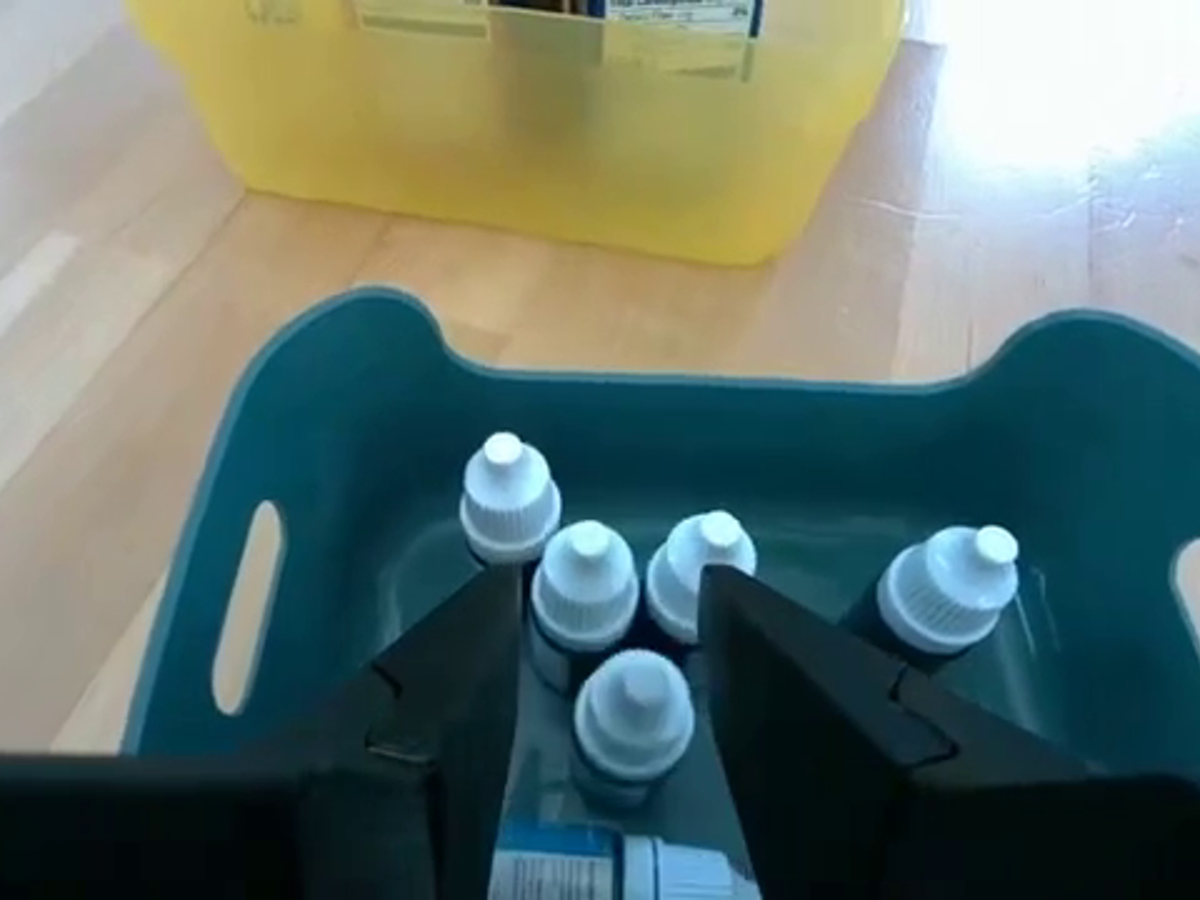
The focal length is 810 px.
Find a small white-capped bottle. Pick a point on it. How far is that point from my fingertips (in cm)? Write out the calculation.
Where the fingertips would meet: at (607, 600), depth ≈ 11.0 cm
Small white-capped bottle: at (511, 508), depth ≈ 13.0 cm
Forward = object depth − fingertip depth = 13.0 − 11.0 = 2.0 cm
Right of the fingertips ≈ -1.3 cm
Down from the fingertips ≈ -1.1 cm
Total distance = √(forward² + right² + down²) = √(2.0² + (-1.3)² + (-1.1)²) = 2.6 cm
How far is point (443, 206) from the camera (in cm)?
22.7
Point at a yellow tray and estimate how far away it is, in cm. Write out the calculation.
Position in the image: (561, 126)
Edges: (211, 132), (848, 132)
Apparent size = 848 − 211 = 637 px
Physical size ≈ 16.6 cm
Distance from the camera = focal length × physical size ÷ apparent size = 810 × 16.6 ÷ 637 = 21.1 cm
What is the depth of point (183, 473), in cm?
18.8
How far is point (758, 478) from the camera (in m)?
0.16
